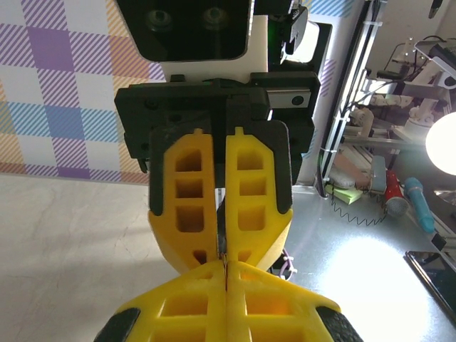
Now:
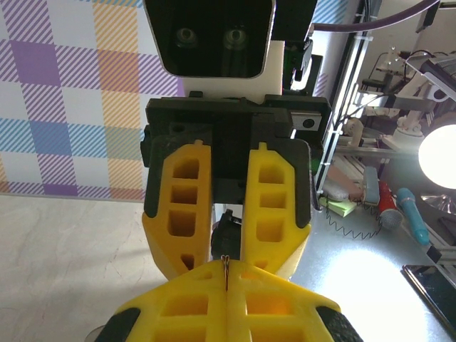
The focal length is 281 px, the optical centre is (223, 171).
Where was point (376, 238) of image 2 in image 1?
[381, 225]
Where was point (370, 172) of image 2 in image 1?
[378, 162]
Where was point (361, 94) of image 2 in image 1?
[369, 81]
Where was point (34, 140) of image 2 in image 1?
[49, 124]
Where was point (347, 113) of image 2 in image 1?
[354, 100]
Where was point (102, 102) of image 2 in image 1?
[113, 87]
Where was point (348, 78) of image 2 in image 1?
[356, 64]
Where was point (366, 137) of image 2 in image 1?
[377, 128]
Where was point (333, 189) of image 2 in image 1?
[340, 177]
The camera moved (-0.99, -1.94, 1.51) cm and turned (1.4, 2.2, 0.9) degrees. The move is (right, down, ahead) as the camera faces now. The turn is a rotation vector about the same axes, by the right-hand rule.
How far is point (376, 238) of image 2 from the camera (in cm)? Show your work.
Match in image 1: (381, 225)
Lens distortion: small
With the camera's turn undone = (381, 225) rotated by (-1.4, -2.2, -0.9) degrees = (369, 229)
Shift in y = 229 - 238 = -9 px, too small to triangulate
Depth ≈ 67.3 cm
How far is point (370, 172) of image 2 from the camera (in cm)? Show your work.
Match in image 1: (378, 162)
Lens distortion: small
With the camera's turn undone = (378, 162) rotated by (-1.4, -2.2, -0.9) degrees = (364, 167)
Shift in x = 364 - 370 = -6 px, too small to triangulate
Depth ≈ 88.9 cm
